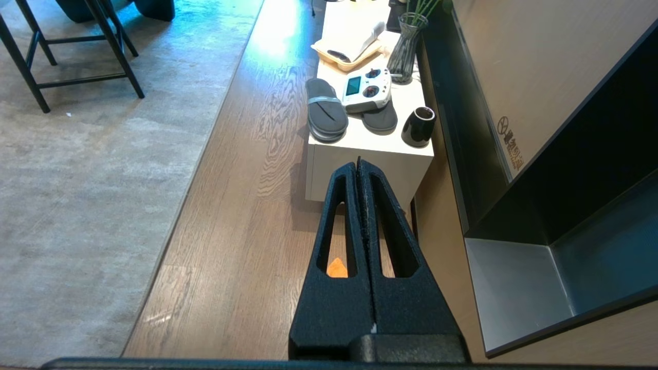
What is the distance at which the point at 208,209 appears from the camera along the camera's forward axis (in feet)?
4.132

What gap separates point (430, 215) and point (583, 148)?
0.554 m

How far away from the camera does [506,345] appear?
2.171 feet

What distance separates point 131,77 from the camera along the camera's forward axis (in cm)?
151.0

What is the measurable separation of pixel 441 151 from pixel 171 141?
112.1 centimetres

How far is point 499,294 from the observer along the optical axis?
2.520ft

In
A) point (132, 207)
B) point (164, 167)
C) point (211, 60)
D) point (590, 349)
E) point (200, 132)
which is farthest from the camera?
point (211, 60)

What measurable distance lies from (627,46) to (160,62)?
1916 mm

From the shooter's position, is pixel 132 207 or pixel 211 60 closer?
pixel 132 207

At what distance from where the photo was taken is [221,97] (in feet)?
5.399

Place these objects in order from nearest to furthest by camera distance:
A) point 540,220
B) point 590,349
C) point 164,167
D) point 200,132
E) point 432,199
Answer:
1. point 590,349
2. point 540,220
3. point 432,199
4. point 164,167
5. point 200,132

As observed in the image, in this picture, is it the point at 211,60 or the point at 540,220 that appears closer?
the point at 540,220

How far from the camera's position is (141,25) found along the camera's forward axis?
6.429 ft

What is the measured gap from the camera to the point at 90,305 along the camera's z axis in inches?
39.91

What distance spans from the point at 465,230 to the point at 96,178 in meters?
1.356

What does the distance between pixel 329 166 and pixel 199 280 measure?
57.7 cm

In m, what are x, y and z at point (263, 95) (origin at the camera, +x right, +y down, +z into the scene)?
(-0.329, -0.454, 1.682)

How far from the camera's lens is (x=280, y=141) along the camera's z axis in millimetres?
1506

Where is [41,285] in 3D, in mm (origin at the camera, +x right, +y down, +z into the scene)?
(-913, 325, 1037)

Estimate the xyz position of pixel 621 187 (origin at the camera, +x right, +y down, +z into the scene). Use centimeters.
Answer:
(63.5, 0.9, 69.9)

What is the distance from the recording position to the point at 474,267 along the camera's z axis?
80.2 cm

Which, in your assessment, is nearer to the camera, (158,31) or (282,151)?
(282,151)

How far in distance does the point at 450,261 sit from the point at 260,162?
0.867 metres
